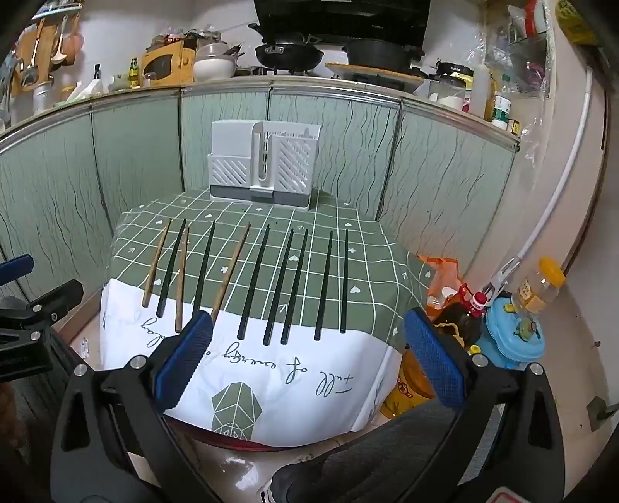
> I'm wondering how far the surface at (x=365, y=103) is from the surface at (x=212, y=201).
It comes to 552 mm.
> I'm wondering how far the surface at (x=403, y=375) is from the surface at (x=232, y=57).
It comes to 1227 mm.
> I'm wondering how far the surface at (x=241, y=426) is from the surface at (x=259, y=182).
It comes to 458 mm.
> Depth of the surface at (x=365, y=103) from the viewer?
The surface at (x=365, y=103) sits about 642 mm away.
